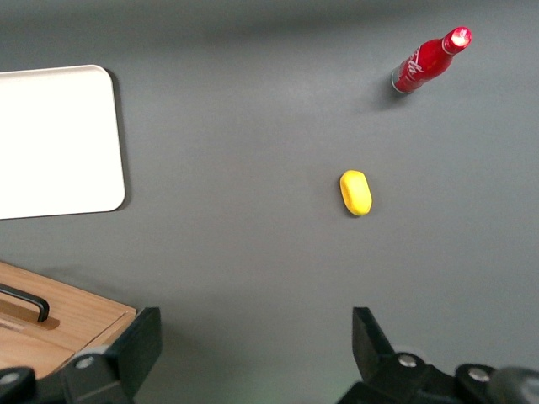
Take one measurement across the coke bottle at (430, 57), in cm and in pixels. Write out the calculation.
True size ≈ 5.0 cm
Opposite edges: (420, 46), (443, 71)
Apparent size = √((443 - 420)² + (71 - 46)²) = 34 px
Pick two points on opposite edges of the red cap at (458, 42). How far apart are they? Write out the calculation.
True size ≈ 2.7 cm
Opposite edges: (451, 31), (463, 49)
Apparent size = √((463 - 451)² + (49 - 31)²) = 22 px
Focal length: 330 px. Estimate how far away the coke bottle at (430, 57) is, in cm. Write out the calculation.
Depth = focal length · true size / apparent size = 330 · 5.0 / 34 = 48.5 cm
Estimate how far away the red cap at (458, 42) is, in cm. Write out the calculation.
Depth = focal length · true size / apparent size = 330 · 2.7 / 22 = 40.5 cm
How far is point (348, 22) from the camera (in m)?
0.57
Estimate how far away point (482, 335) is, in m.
0.62
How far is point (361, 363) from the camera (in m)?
0.12
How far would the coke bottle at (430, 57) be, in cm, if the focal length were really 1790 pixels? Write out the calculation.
Depth = focal length · true size / apparent size = 1790 · 5.0 / 34 = 263.2 cm
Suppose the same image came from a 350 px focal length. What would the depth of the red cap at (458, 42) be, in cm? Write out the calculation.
Depth = focal length · true size / apparent size = 350 · 2.7 / 22 = 43.0 cm
